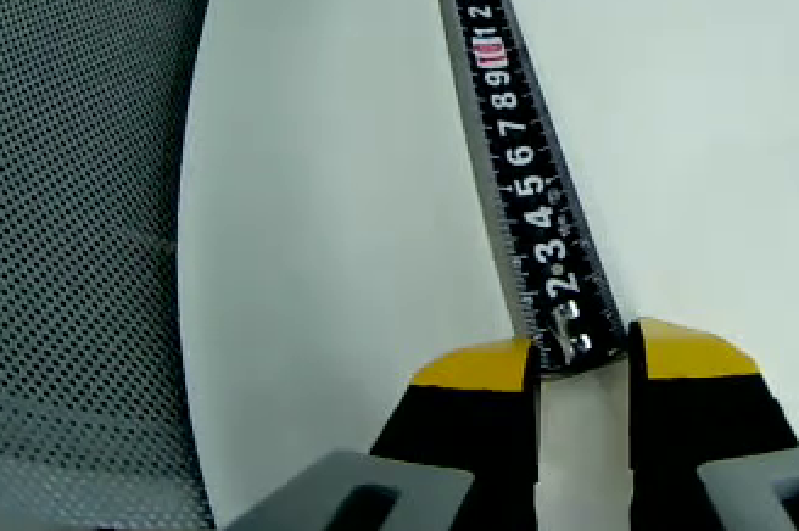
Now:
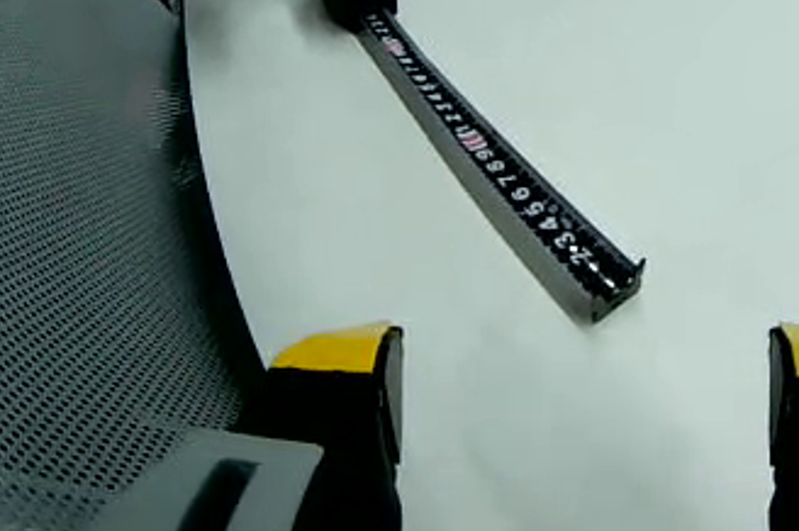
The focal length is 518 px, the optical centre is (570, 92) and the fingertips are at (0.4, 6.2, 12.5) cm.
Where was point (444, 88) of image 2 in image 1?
out of view
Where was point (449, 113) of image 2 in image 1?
[477, 4]
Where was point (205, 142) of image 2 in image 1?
out of view
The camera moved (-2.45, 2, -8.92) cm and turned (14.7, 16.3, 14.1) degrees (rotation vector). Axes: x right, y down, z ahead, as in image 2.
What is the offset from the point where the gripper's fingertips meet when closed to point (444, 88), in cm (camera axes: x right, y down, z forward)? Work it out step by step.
In image 1: out of view, so can't triangulate
Depth by eye: about 27.2 cm
Right of the camera: about -6.8 cm
Down from the camera: about -0.2 cm
Offset = (right, down, depth) - fingertips = (-6.8, -0.2, 27.2) - (0.4, 6.2, 12.5) = (-7.2, -6.4, 14.7) cm
Is that point where the fingertips would close? no
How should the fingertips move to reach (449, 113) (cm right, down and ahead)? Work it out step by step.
In image 1: (477, 4)
Lens distortion: small
Corrected for the turn = (477, 4) rotated by (-14.7, -16.3, -14.1) degrees = (309, 183)
Shift in x = 309 - 449 = -140 px
Pixels from centre = 309 - 570 = -261 px
Depth = (focal length * move right - pixels from centre * move ahead) / shift = (518 * (-2.45) - (-261) * (-8.92)) / (-140) = (-1269.1 - 2328.12) / (-140) = -3597.22 / (-140) = 25.7 cm
Right of the camera: about -6.2 cm
Down from the camera: about 1.1 cm
Offset = (right, down, depth) - fingertips = (-6.2, 1.1, 25.7) - (0.4, 6.2, 12.5) = (-6.6, -5.1, 13.2) cm
Is that point where the fingertips would close? no
